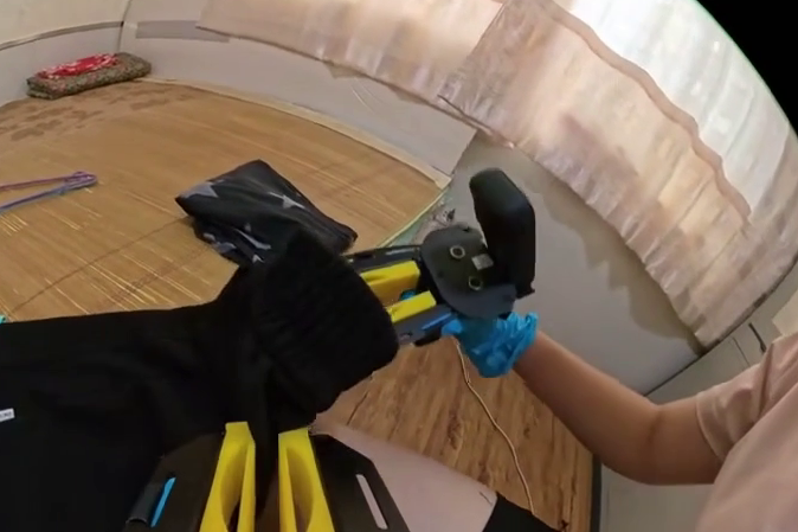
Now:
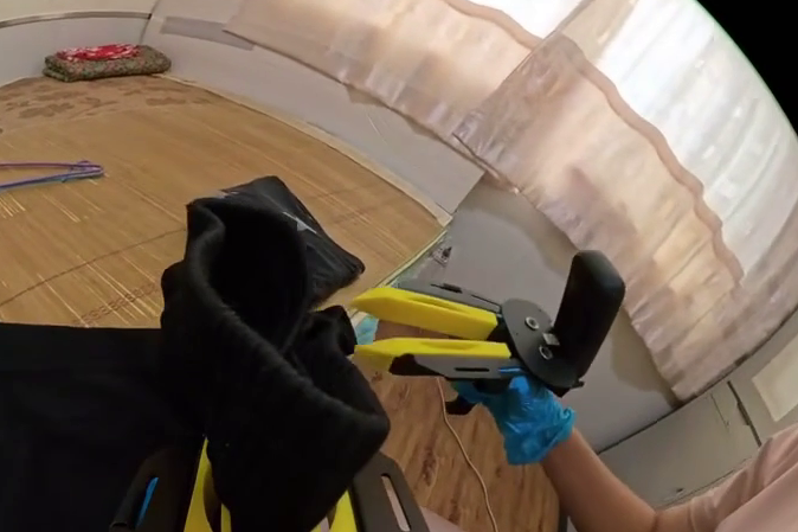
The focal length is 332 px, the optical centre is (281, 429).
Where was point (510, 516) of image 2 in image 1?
[542, 476]
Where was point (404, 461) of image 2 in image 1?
[427, 428]
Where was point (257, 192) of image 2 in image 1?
[242, 177]
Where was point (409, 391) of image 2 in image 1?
[427, 357]
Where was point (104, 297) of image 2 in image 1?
[107, 292]
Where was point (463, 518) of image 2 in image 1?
[493, 480]
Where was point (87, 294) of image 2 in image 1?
[91, 291]
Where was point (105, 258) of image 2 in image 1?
[106, 258]
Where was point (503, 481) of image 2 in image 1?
[532, 441]
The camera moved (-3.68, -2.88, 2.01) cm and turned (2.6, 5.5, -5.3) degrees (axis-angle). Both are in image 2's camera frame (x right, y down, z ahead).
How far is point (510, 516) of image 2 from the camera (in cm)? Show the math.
In image 1: (542, 476)
Lens distortion: too large to triangulate
Estimated depth ~ 137.2 cm
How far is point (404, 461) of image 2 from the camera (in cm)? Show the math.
In image 1: (427, 428)
Lens distortion: too large to triangulate
Estimated depth ~ 124.1 cm
